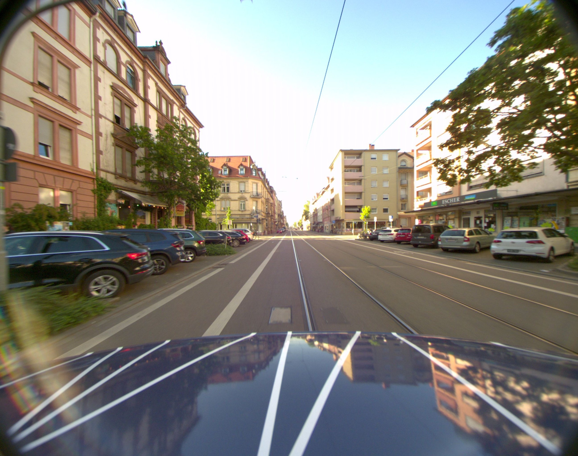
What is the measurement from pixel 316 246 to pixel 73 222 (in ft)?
53.2

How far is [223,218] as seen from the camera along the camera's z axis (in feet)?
138

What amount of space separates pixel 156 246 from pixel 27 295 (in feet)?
10.9

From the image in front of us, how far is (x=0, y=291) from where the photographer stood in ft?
11.2

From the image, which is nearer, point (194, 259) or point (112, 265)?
point (112, 265)

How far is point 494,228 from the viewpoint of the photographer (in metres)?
17.5

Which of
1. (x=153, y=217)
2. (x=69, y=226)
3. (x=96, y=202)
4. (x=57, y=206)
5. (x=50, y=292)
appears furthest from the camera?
(x=153, y=217)

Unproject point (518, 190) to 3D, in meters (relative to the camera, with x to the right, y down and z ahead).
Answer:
(17.52, -3.07, 15.55)

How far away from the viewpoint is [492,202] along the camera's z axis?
15.5 metres

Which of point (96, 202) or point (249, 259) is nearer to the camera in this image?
point (249, 259)

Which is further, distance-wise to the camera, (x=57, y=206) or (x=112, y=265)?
(x=57, y=206)

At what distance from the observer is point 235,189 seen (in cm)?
4278

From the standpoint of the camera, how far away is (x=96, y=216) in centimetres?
1294

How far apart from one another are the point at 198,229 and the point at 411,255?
20183 mm

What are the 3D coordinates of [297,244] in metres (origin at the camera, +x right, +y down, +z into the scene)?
(0.79, 1.43, 20.60)

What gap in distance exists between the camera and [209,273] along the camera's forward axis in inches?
331

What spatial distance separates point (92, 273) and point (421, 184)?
31241 millimetres

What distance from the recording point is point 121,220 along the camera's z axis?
1522cm

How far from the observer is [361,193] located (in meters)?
43.3

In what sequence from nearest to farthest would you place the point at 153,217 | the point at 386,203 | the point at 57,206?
the point at 57,206
the point at 153,217
the point at 386,203

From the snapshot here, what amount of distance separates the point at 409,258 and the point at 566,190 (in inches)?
471

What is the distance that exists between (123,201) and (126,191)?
3.55 feet

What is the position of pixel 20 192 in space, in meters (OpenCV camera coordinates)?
(-12.43, -1.75, 9.36)
